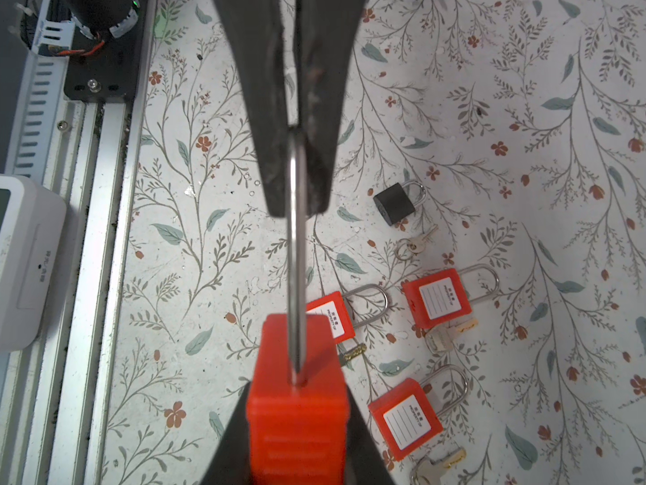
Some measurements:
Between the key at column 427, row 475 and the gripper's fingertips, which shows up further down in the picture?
In the picture, the key at column 427, row 475 appears further down.
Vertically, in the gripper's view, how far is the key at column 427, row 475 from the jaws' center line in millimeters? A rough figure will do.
That's 197 millimetres down, gripper frame.
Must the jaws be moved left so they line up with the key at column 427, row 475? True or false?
false
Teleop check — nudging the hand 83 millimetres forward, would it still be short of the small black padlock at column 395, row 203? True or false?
true
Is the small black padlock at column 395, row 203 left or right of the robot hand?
I'd say right.
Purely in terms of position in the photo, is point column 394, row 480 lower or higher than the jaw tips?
Point column 394, row 480 is lower in the photo.
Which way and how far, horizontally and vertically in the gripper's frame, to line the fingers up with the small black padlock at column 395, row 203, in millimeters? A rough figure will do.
The gripper should go 97 millimetres right and 24 millimetres down.
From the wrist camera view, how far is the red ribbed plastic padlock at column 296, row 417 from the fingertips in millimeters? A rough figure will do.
About 37 millimetres straight-line.
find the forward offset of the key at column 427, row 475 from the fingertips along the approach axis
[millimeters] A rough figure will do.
That'd be 73 millimetres.
